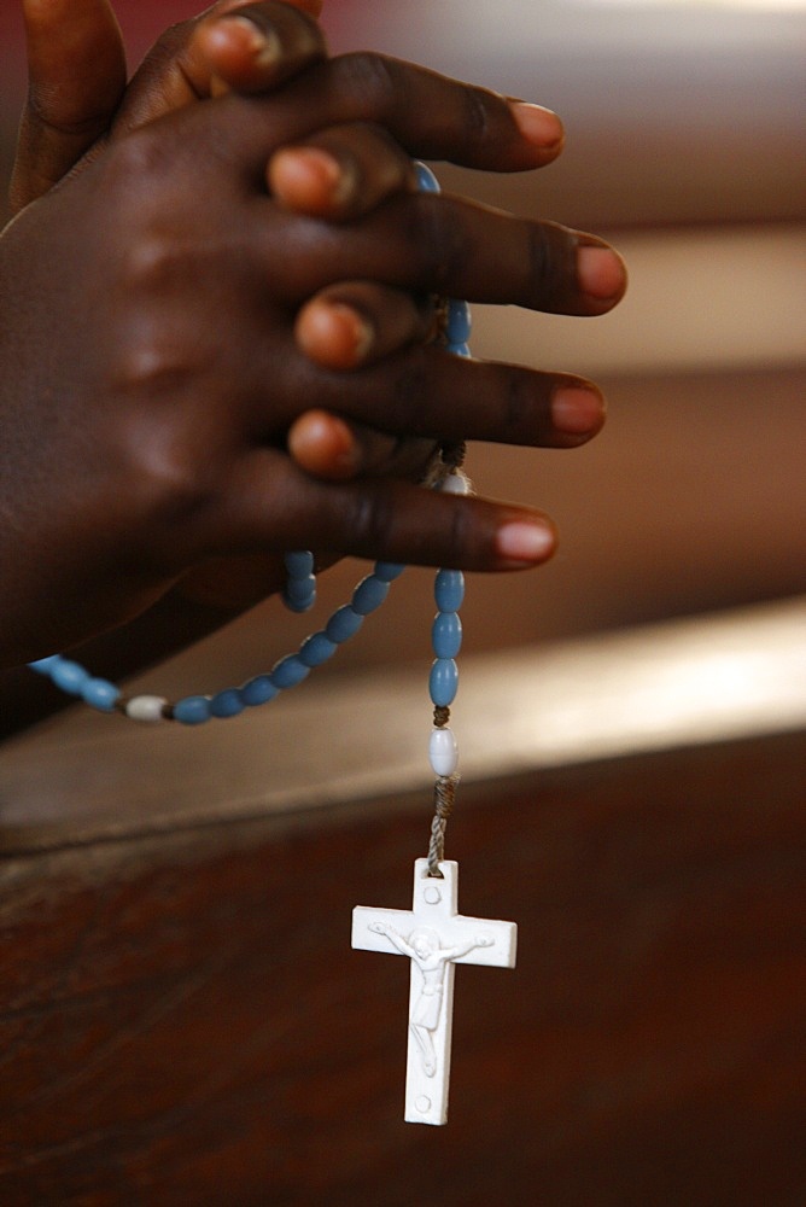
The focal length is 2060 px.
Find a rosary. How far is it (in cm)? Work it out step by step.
Position in the image: (434, 874)
Edge pixels: (420, 164), (442, 1120)
Apparent size = √((442 − 420)² + (1120 − 164)²) = 956 px
Actual size ≈ 15.5 cm
Distance from the camera = focal length × actual size ÷ apparent size = 2060 × 15.5 ÷ 956 = 33.4 cm
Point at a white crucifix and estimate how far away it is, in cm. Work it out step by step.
Position in the image: (432, 975)
Edge pixels: (427, 1123), (439, 864)
Apparent size = √((439 − 427)² + (1123 − 864)²) = 259 px
Actual size ≈ 4.2 cm
Distance from the camera = focal length × actual size ÷ apparent size = 2060 × 4.2 ÷ 259 = 33.4 cm
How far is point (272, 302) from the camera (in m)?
0.282
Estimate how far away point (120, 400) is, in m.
0.284
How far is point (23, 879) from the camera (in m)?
0.358
